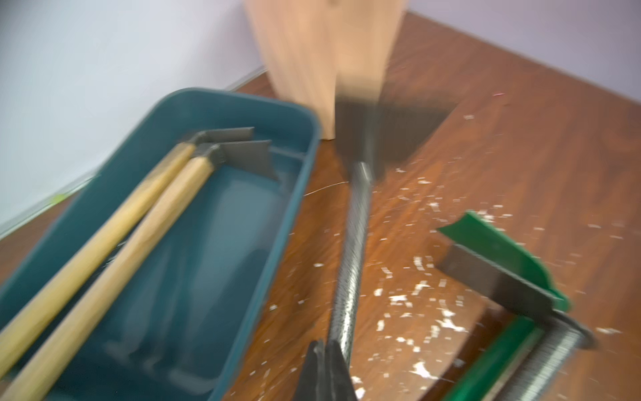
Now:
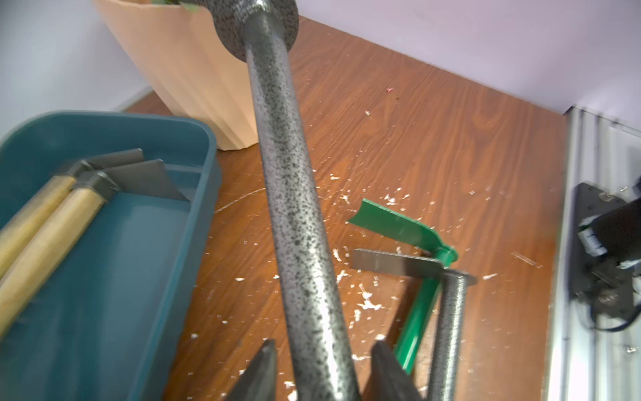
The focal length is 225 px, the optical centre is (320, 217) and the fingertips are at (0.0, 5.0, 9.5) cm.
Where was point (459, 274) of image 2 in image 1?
[572, 325]
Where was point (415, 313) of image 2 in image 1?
[499, 347]
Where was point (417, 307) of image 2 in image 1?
[503, 342]
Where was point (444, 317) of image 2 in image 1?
[533, 360]
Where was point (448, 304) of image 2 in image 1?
[542, 350]
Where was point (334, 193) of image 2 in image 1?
[423, 198]
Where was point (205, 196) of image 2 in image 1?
[304, 181]
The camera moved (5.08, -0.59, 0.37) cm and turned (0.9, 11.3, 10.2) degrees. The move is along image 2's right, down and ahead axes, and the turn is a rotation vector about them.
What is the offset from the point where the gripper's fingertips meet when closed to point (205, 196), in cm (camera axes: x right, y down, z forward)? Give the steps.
In image 1: (304, 181)
Lens distortion: small
Corrected for the turn = (304, 181) rotated by (-0.9, -11.3, -10.2) degrees = (252, 191)
Shift in x = 252 - 205 = 47 px
Pixels from centre = 252 - 320 = -68 px
Depth = (focal length * move right - pixels from centre * move ahead) / shift = (225 * 5.08 - (-68) * 0.37) / 47 = (1143 - (-25.16)) / 47 = 1168.16 / 47 = 24.9 cm
Right of the camera = (x - centre x) * depth / focal length = (205 - 320) * 24.9 / 225 = -12.7 cm
Down from the camera = (y - centre y) * depth / focal length = (196 - 217) * 24.9 / 225 = -2.3 cm
Offset = (right, down, depth) - fingertips = (-12.7, -2.3, 24.9) - (0.0, 5.0, 9.5) = (-12.7, -7.3, 15.4) cm
Between the fingers? no
